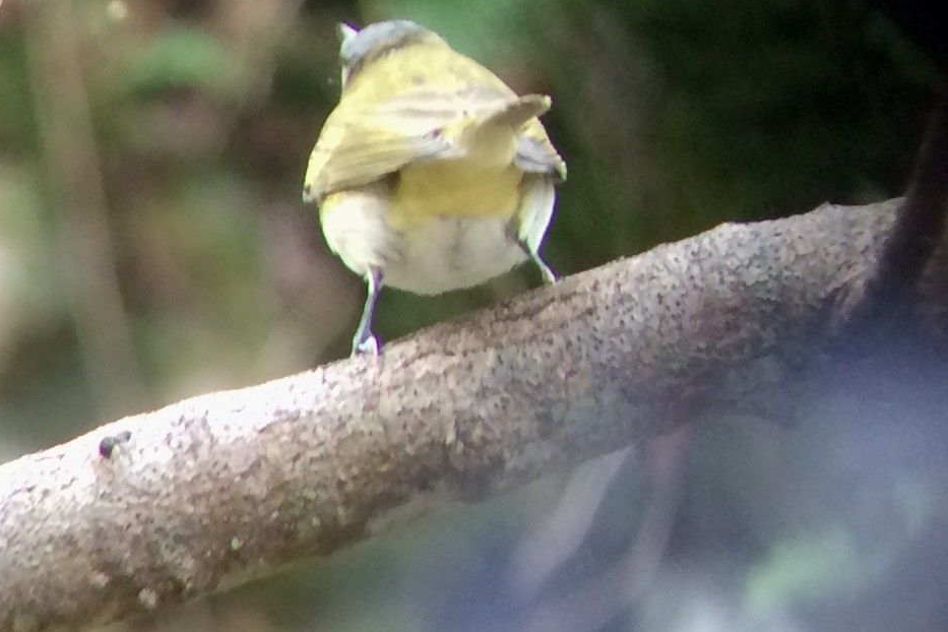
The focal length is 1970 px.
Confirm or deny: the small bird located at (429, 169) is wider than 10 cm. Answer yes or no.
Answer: no
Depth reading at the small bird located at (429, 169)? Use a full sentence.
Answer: From the viewpoint of this photo, the small bird located at (429, 169) is 41.4 cm away.
